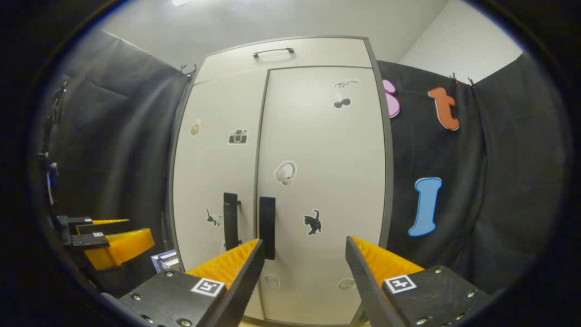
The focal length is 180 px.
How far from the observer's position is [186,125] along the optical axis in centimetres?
42.4

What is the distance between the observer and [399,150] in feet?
2.15

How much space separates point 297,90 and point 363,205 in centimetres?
31.8

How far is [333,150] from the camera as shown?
34.0 centimetres

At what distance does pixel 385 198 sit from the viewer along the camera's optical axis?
307mm

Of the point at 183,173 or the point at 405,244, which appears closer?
the point at 183,173

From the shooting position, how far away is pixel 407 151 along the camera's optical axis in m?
0.64

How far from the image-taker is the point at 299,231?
1.088 feet

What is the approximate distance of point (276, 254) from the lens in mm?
334

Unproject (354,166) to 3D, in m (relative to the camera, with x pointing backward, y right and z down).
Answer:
(-0.327, 0.124, 0.006)

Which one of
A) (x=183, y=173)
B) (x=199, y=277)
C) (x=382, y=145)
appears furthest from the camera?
(x=183, y=173)

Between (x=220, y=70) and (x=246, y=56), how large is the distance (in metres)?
0.09

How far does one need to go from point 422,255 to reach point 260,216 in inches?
34.59

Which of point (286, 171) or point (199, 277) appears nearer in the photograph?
point (199, 277)

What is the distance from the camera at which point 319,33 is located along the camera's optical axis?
1.10 metres

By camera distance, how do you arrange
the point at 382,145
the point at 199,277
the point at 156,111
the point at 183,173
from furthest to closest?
the point at 156,111 → the point at 183,173 → the point at 382,145 → the point at 199,277

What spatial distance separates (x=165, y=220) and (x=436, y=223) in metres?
1.30

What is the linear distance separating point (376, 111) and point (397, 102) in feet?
1.61

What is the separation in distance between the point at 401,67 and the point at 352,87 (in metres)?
0.67

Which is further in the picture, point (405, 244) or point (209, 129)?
point (405, 244)

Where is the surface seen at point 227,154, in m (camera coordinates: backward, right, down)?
(-0.382, -0.144, -0.023)

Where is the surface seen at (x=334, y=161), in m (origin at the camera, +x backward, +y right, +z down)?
(-0.336, 0.086, -0.005)

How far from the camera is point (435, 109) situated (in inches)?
23.46
